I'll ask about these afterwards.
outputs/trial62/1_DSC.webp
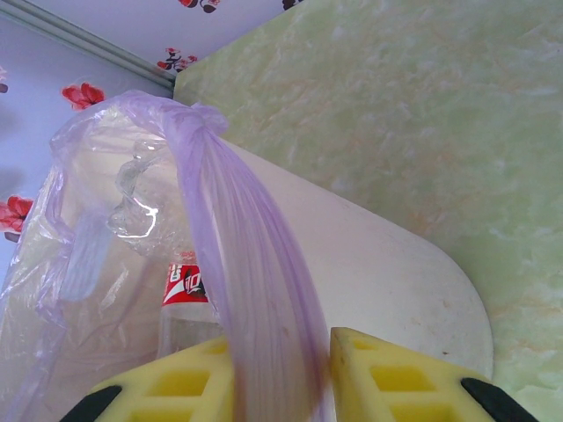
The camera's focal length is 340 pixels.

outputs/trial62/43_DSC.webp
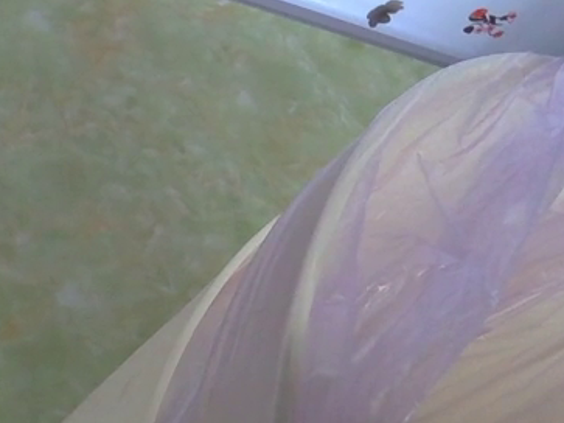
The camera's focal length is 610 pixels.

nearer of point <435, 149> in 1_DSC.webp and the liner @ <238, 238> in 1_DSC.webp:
liner @ <238, 238> in 1_DSC.webp
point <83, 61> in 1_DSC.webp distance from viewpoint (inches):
28.4
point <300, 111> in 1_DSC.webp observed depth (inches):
19.6
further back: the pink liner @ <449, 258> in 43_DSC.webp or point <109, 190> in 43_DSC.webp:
point <109, 190> in 43_DSC.webp
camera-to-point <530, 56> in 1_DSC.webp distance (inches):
12.2
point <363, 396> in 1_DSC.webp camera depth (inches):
2.5
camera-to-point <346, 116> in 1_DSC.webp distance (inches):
17.3
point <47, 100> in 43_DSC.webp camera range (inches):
16.7
